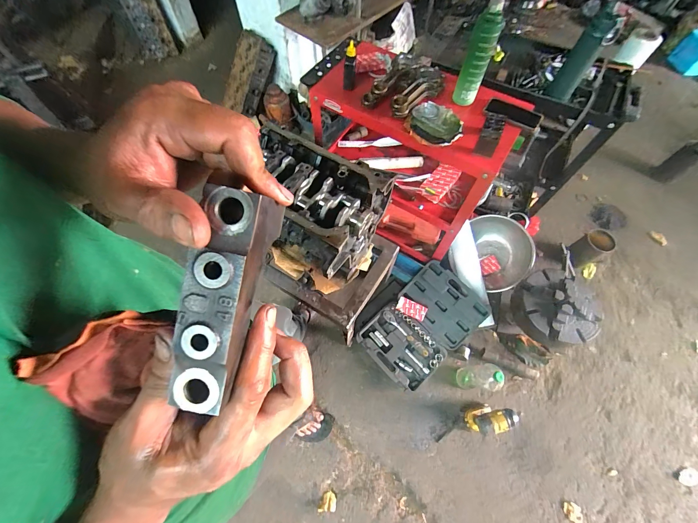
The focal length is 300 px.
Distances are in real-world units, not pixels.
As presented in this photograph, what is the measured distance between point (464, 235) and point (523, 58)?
73.7cm

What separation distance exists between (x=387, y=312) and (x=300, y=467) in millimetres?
690

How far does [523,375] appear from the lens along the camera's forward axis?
126.2 cm

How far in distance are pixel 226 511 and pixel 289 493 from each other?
0.91 meters

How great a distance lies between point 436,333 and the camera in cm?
132.2

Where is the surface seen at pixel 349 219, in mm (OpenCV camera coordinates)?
(2, -127, 901)

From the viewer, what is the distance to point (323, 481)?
3.705 feet

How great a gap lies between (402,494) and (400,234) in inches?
42.03

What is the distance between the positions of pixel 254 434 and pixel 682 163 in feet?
8.23

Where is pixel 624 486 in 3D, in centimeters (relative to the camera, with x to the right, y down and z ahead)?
(104.2, 85.3, 113.4)

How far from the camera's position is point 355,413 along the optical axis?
1.21m

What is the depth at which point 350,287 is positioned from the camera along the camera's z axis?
4.720 ft

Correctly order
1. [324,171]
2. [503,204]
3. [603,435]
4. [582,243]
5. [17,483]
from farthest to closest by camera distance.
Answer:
1. [503,204]
2. [582,243]
3. [603,435]
4. [324,171]
5. [17,483]

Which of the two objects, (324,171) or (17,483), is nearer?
(17,483)

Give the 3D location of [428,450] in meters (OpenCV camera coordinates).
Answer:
(0.309, 0.736, 1.169)

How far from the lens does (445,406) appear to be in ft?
4.09

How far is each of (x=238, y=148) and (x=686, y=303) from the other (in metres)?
2.12

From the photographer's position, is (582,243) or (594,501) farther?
(582,243)

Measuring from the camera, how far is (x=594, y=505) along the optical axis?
43.29 inches

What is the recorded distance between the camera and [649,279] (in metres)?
1.48

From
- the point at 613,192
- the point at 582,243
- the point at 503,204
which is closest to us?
the point at 582,243

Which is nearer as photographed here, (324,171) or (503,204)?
(324,171)

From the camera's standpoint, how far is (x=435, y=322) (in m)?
1.34
